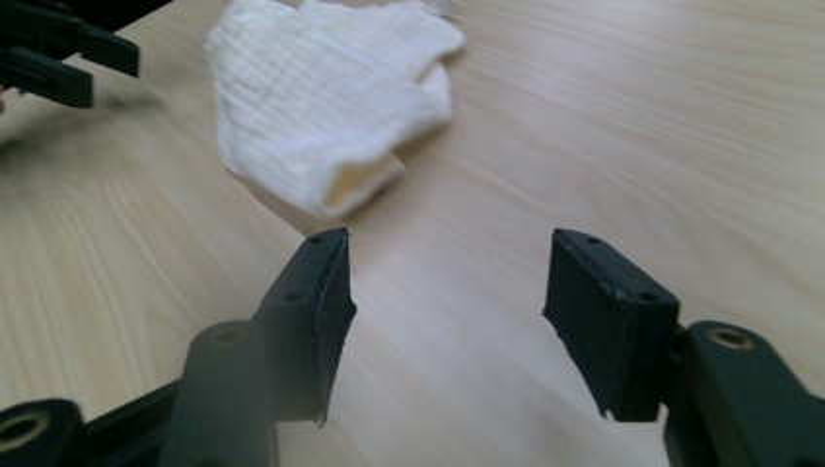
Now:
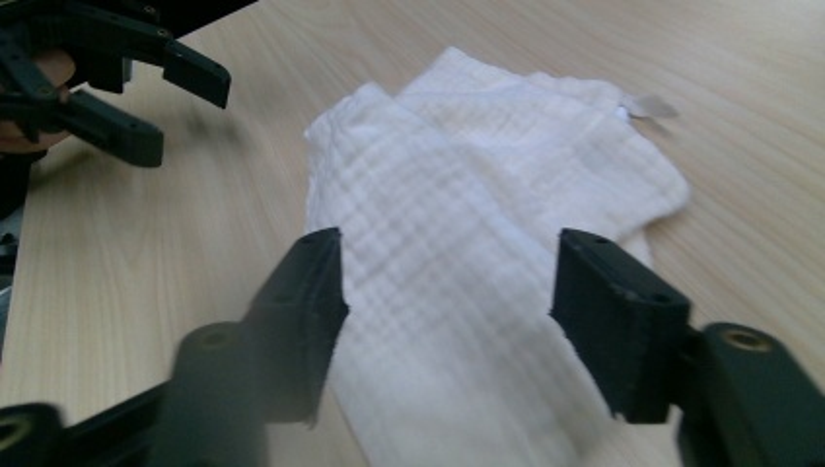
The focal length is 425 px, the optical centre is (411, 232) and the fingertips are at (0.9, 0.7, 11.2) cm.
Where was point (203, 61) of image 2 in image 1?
[113, 37]
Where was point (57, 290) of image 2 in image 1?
[16, 230]
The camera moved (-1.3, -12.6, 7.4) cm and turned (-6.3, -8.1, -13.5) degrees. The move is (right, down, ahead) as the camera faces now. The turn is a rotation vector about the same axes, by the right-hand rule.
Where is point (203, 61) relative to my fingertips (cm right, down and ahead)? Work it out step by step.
Same point in image 1: (113, 37)
Lens distortion: small
Without the rotation = (113, 37) rotated by (6.3, 8.1, 13.5) degrees = (235, -62)
Parallax in y = -62 − 61 = -123 px
Pixels from centre = -62 − 232 = -294 px
Depth = (focal length × move down − pixels from centre × move ahead) / parallax = (425 × (-12.6) − (-294) × 7.4) / (-123) = (-5355 − (-2175.6)) / (-123) = -3179.4 / (-123) = 25.8 cm
Right of the camera ≈ -12.8 cm
Down from the camera ≈ -10.6 cm
From the fingertips = (right, down, depth) − fingertips = (-12.8, -10.6, 25.8) − (0.9, 0.7, 11.2) = (-13.7, -11.3, 14.6) cm
Would closing now pinch that exact spot? no
